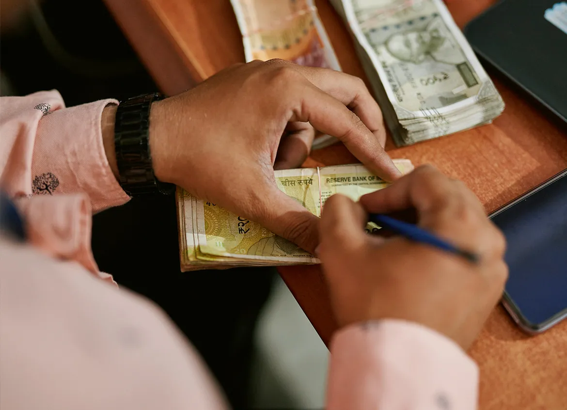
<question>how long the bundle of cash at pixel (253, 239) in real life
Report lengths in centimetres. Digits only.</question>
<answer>14.0</answer>
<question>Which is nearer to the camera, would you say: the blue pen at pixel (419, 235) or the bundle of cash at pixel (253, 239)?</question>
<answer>blue pen</answer>
